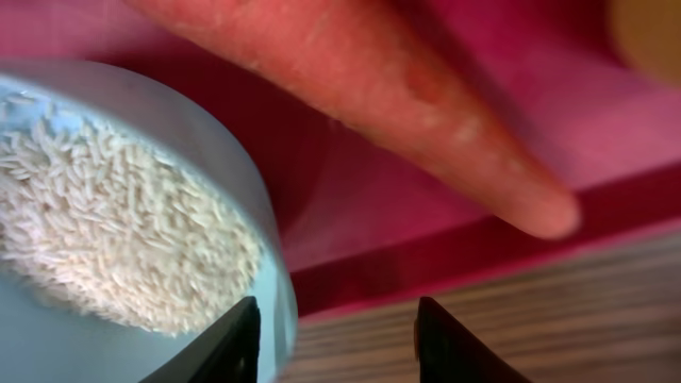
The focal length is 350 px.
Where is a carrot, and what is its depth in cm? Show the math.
Location: (404, 97)
Opposite edges: (345, 126), (405, 20)
Size in pixels = √((405 − 345)² + (126 − 20)²) = 122 px
Actual size ≈ 2.7 cm
Depth = focal length × actual size ÷ size in pixels = 350 × 2.7 ÷ 122 = 7.7 cm
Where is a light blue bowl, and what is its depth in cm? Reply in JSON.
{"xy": [43, 356], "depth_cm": 11.7}
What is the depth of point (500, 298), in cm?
14.7
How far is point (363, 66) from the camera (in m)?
0.073
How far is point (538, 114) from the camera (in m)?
0.106
